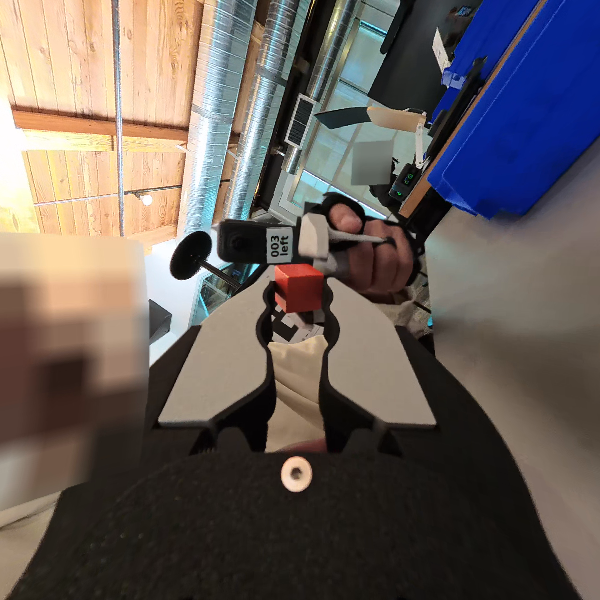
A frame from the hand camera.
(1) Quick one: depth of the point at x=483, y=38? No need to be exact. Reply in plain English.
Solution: The point at x=483, y=38 has a depth from the camera of 59cm.
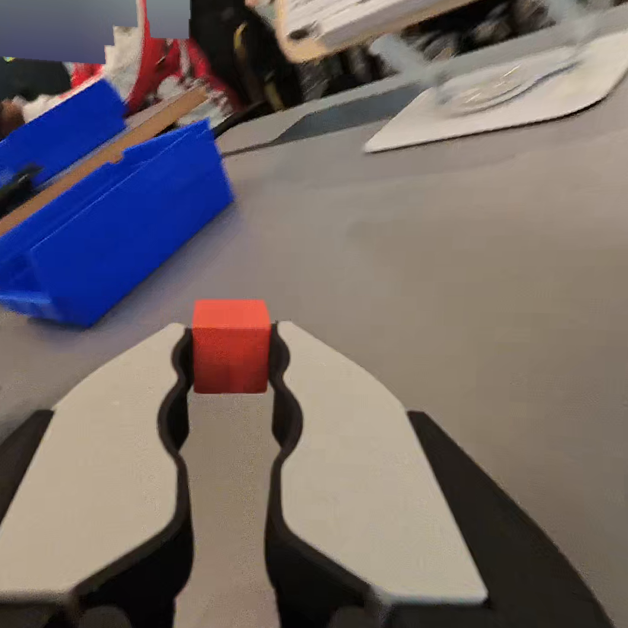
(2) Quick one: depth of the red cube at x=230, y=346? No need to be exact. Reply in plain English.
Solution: The red cube at x=230, y=346 has a depth from the camera of 12cm.
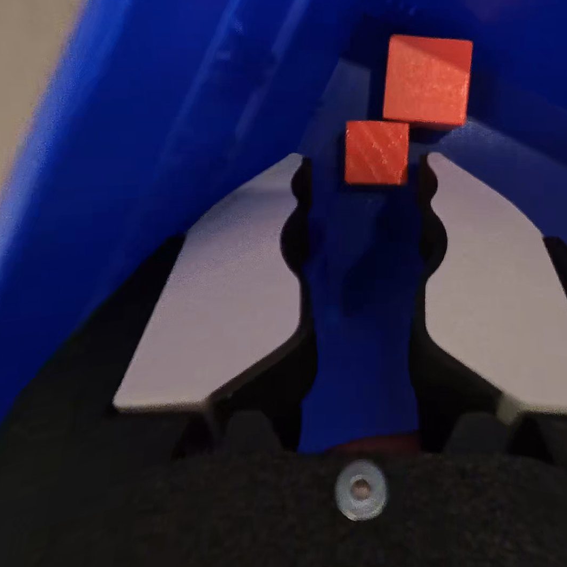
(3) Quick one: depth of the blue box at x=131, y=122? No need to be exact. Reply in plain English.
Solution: The blue box at x=131, y=122 has a depth from the camera of 7cm.
